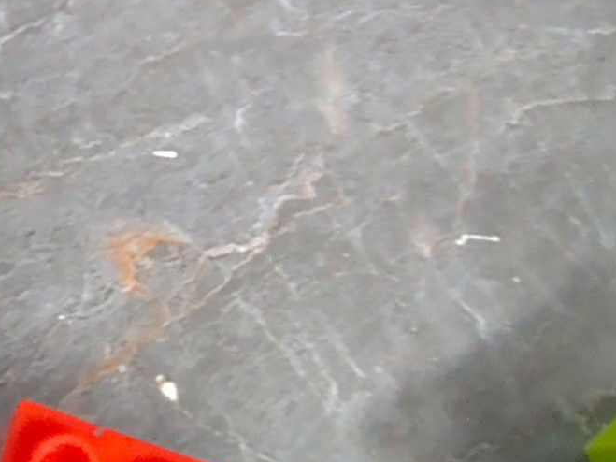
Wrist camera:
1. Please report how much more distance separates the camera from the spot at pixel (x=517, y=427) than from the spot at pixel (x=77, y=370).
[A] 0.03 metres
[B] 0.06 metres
B
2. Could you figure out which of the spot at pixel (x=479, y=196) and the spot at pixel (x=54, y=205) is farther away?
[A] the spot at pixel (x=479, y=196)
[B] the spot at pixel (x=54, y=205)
A
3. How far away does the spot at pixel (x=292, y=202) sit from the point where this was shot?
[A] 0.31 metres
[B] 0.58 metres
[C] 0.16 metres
C
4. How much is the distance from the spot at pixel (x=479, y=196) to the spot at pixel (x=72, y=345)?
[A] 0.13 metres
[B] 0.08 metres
A
